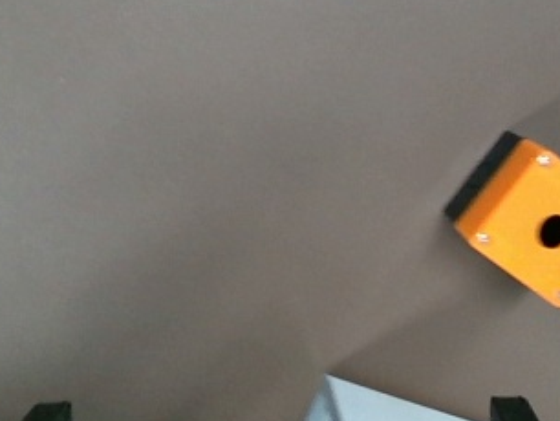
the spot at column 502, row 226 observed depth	41.6cm
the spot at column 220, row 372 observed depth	50.2cm
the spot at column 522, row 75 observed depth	45.0cm
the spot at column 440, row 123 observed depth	45.7cm
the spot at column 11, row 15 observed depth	42.1cm
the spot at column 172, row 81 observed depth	43.8cm
